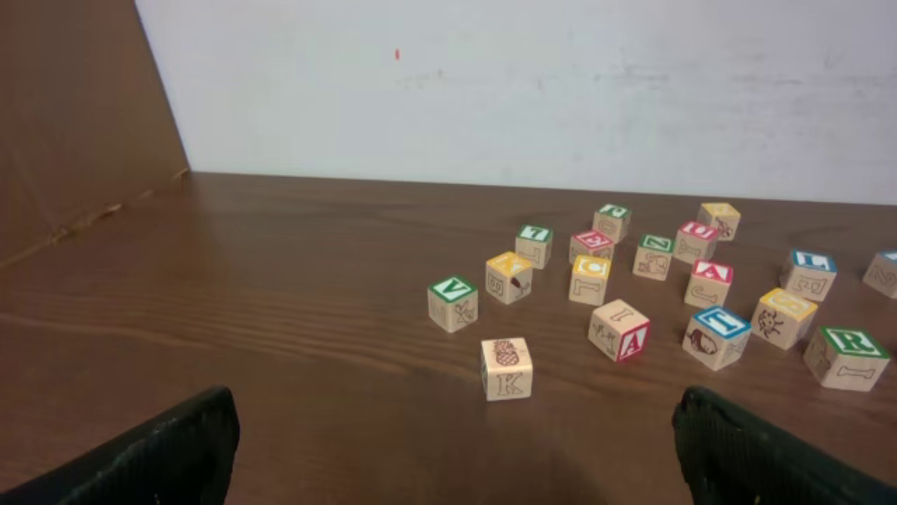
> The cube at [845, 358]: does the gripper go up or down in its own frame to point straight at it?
down
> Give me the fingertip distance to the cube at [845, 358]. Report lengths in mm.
roughly 329 millimeters
